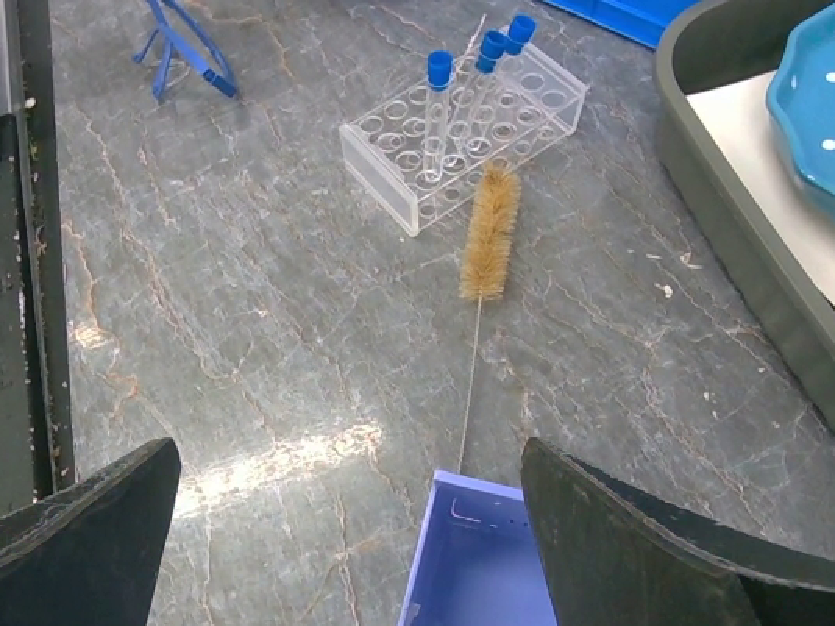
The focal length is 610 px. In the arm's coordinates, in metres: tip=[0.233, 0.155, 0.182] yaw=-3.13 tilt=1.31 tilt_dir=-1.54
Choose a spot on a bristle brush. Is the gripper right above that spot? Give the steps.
Bristle brush: pixel (500, 191)
Spot straight below the gripper: (386, 564)
Error right in the picture ~ 0.075 m
Error up in the picture ~ 0.205 m
Picture right, in the arm's axes = (cos(yaw), sin(yaw)) = (cos(-3.13), sin(-3.13)) = (-1.000, -0.012)
Picture up, in the arm's axes = (-sin(yaw), cos(yaw)) = (0.012, -1.000)
Move = error right * picture right + error up * picture up = 0.075 * (-1.000, -0.012) + 0.205 * (0.012, -1.000) = (-0.073, -0.206) m
Goal = tip + move = (0.233, 0.155) + (-0.073, -0.206) = (0.160, -0.051) m
Length of the move = sqrt((-0.073)**2 + (-0.206)**2) = 0.219 m
Lined up (within 0.02 m)? 0.219 >= 0.02, so no
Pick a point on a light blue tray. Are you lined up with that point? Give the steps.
Light blue tray: pixel (815, 85)
Spot straight below the gripper: (386, 564)
Error right in the picture ~ 0.243 m
Error up in the picture ~ 0.233 m
Picture right, in the arm's axes = (cos(yaw), sin(yaw)) = (cos(-3.13), sin(-3.13)) = (-1.000, -0.012)
Picture up, in the arm's axes = (-sin(yaw), cos(yaw)) = (0.012, -1.000)
Move = error right * picture right + error up * picture up = 0.243 * (-1.000, -0.012) + 0.233 * (0.012, -1.000) = (-0.240, -0.236) m
Goal = tip + move = (0.233, 0.155) + (-0.240, -0.236) = (-0.007, -0.081) m
Length of the move = sqrt((-0.240)**2 + (-0.236)**2) = 0.337 m
Lined up (within 0.02 m)? 0.337 >= 0.02, so no
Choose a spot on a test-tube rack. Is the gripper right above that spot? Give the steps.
Test-tube rack: pixel (534, 105)
Spot straight below the gripper: (386, 564)
Error right in the picture ~ 0.103 m
Error up in the picture ~ 0.267 m
Picture right, in the arm's axes = (cos(yaw), sin(yaw)) = (cos(-3.13), sin(-3.13)) = (-1.000, -0.012)
Picture up, in the arm's axes = (-sin(yaw), cos(yaw)) = (0.012, -1.000)
Move = error right * picture right + error up * picture up = 0.103 * (-1.000, -0.012) + 0.267 * (0.012, -1.000) = (-0.100, -0.268) m
Goal = tip + move = (0.233, 0.155) + (-0.100, -0.268) = (0.133, -0.113) m
Length of the move = sqrt((-0.100)**2 + (-0.268)**2) = 0.286 m
Lined up (within 0.02 m)? 0.286 >= 0.02, so no
